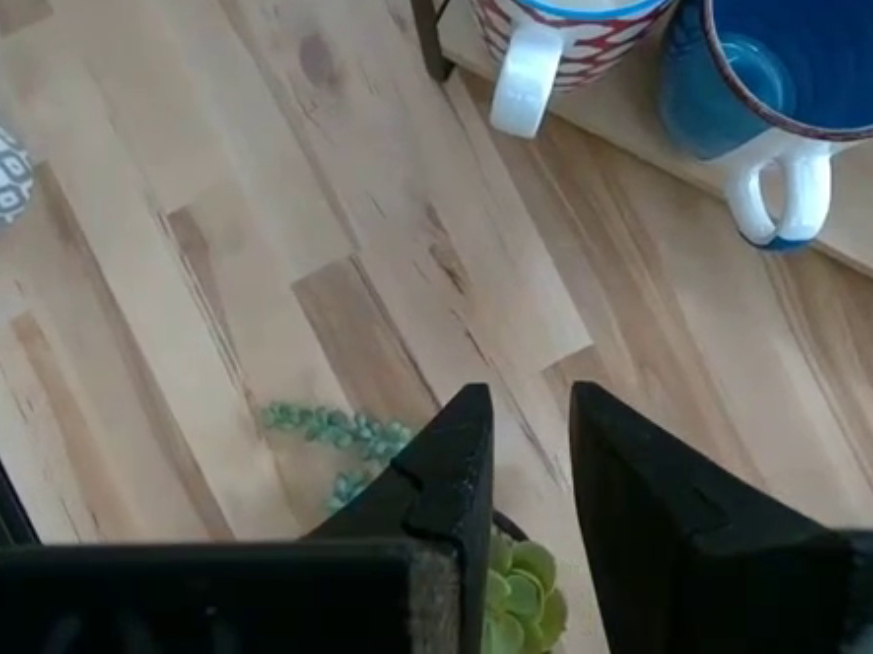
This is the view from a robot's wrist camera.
Prompt: Seen from the wrist camera, is moving the white handle @ column 535, row 50 toward the blue mug @ column 820, row 32 a move to the right or to the left?
Response: Right

Prompt: Given a maximum jaw aperture of 3 centimeters, is the white handle @ column 535, row 50 too wide to be grasped between the jaws?
Response: No

